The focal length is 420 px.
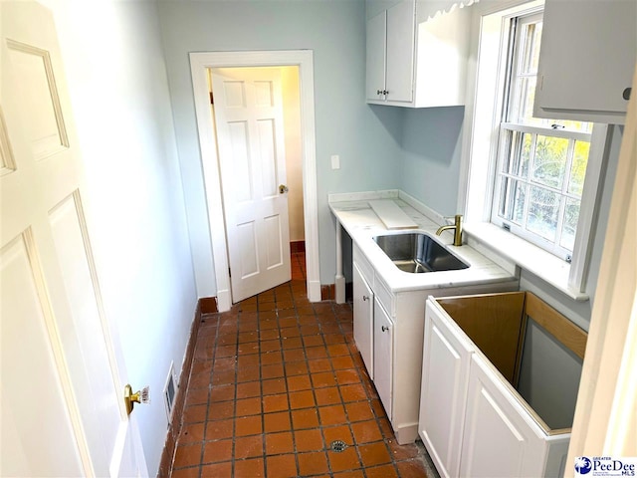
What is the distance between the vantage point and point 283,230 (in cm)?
402

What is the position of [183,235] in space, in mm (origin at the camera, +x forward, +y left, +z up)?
(3199, 1019, 26)

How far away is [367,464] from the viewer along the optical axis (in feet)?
6.88

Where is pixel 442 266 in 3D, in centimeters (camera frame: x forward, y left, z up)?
(247, -72, -16)

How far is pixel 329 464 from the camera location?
2107mm

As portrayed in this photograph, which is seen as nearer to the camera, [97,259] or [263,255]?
[97,259]

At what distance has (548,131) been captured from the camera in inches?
73.2

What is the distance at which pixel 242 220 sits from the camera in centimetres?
365

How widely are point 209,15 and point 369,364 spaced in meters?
2.59

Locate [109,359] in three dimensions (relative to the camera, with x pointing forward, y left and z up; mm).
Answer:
(1096, 540, -313)

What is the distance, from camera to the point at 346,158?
11.2ft

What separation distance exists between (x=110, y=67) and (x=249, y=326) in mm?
2175

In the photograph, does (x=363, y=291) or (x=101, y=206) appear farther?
(x=363, y=291)

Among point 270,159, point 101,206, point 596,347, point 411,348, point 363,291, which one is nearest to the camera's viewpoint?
point 596,347

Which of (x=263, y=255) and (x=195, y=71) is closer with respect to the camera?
(x=195, y=71)

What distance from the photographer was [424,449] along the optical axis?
219cm

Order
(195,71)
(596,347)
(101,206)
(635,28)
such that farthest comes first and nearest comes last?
(195,71) → (101,206) → (635,28) → (596,347)

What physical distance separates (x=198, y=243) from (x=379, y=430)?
200 centimetres

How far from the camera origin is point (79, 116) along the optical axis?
1426 millimetres

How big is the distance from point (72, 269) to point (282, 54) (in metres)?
2.61

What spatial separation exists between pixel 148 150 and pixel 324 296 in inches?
78.0

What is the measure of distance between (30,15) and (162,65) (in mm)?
2339

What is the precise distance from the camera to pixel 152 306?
7.08ft
